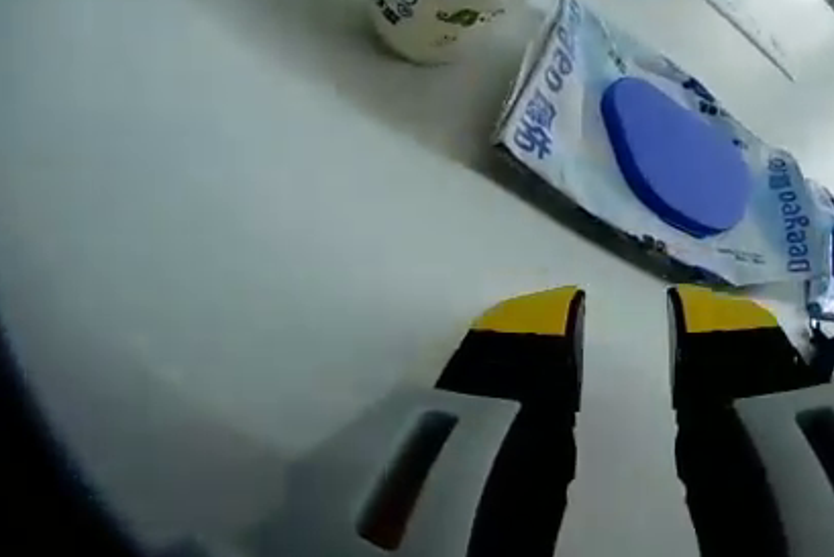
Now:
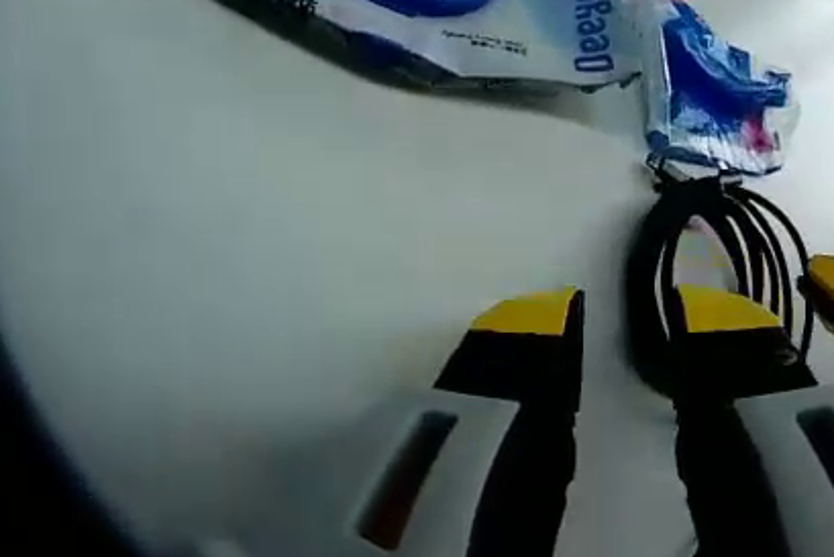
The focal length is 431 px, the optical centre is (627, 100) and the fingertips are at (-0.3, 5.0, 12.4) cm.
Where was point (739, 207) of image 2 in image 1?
out of view
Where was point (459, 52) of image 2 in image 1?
[732, 267]
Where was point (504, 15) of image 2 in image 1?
[746, 229]
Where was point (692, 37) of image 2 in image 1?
out of view
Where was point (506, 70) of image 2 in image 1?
[757, 278]
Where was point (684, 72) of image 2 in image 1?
out of view
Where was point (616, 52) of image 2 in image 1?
[811, 256]
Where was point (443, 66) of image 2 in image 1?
[728, 280]
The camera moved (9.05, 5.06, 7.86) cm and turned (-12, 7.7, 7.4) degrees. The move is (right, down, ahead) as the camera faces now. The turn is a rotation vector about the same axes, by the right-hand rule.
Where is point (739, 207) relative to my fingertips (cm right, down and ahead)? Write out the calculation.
Match in image 1: out of view, so can't triangulate
Depth by eye ≈ 20.3 cm
Right of the camera ≈ 5.5 cm
Down from the camera ≈ 5.2 cm
Offset = (right, down, depth) - fingertips = (5.5, 5.2, 20.3) - (-0.3, 5.0, 12.4) = (5.8, 0.2, 7.9) cm
Is that point where the fingertips would close? no
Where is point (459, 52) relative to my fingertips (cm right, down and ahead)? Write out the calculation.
Match in image 1: (732, 267)
Lens distortion: too large to triangulate
Depth by eye ≈ 14.3 cm
Right of the camera ≈ -5.9 cm
Down from the camera ≈ -1.7 cm
Offset = (right, down, depth) - fingertips = (-5.9, -1.7, 14.3) - (-0.3, 5.0, 12.4) = (-5.6, -6.7, 1.9) cm
Is that point where the fingertips would close? no
